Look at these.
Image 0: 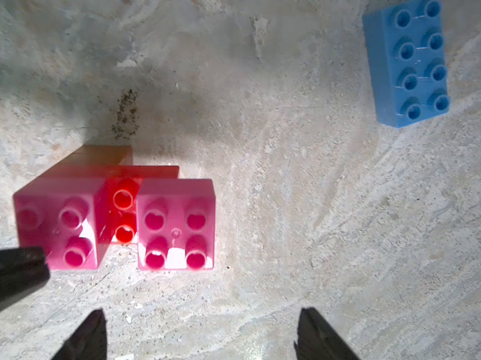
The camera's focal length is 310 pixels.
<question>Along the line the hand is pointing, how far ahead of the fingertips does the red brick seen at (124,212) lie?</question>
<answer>1.9 in forward.</answer>
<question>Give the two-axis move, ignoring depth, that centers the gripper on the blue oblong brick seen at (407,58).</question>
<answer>Go 4.4 in to the right and 2.2 in up.</answer>
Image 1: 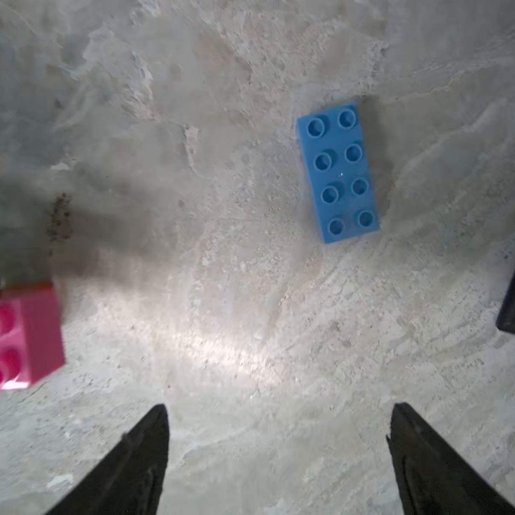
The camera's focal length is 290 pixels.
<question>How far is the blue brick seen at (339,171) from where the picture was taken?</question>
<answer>I'd estimate 5.9 in.</answer>
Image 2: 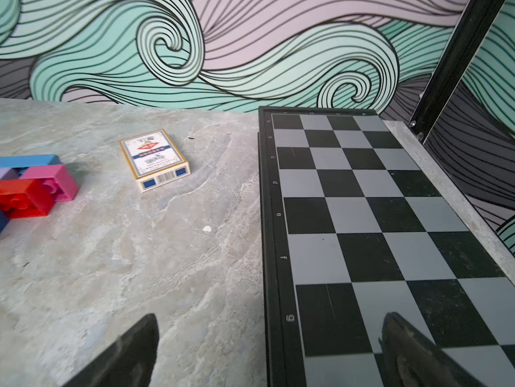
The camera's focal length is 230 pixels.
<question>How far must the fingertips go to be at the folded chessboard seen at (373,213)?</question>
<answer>5.8 in away.</answer>
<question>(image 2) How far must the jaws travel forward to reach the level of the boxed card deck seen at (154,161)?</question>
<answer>7.4 in in the pointing direction.</answer>
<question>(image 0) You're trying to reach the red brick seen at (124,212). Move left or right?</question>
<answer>Left.</answer>
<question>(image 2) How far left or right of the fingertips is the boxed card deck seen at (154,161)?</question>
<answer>It's 5.2 in to the left.</answer>
